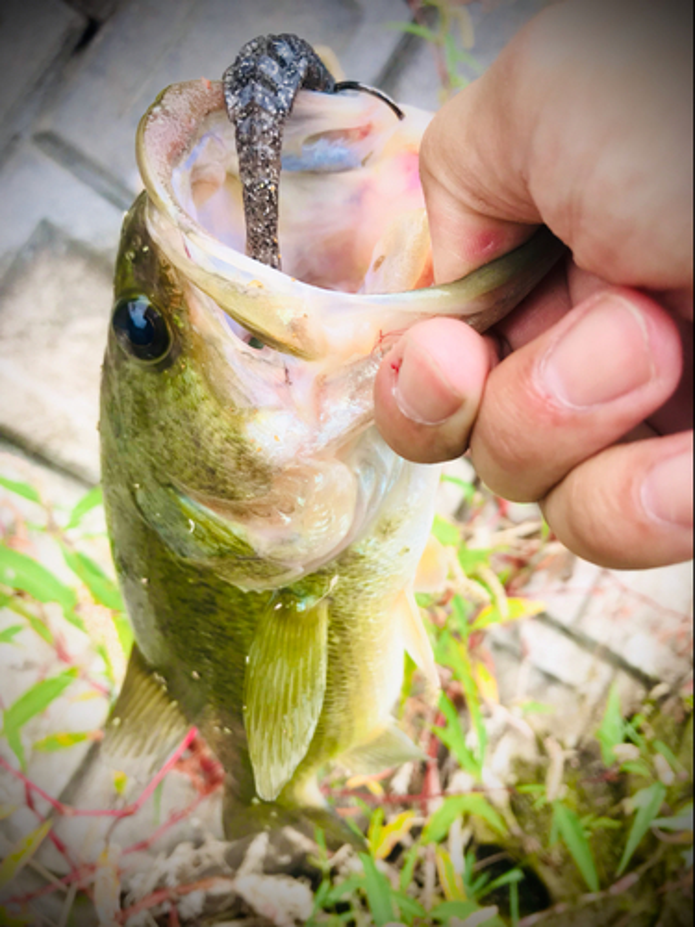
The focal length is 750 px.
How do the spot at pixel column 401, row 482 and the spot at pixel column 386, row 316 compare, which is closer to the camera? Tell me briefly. Closer: the spot at pixel column 386, row 316
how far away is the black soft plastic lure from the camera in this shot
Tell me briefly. Close to 13.2 cm.
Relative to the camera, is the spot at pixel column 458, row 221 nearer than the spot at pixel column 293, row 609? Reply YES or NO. YES.
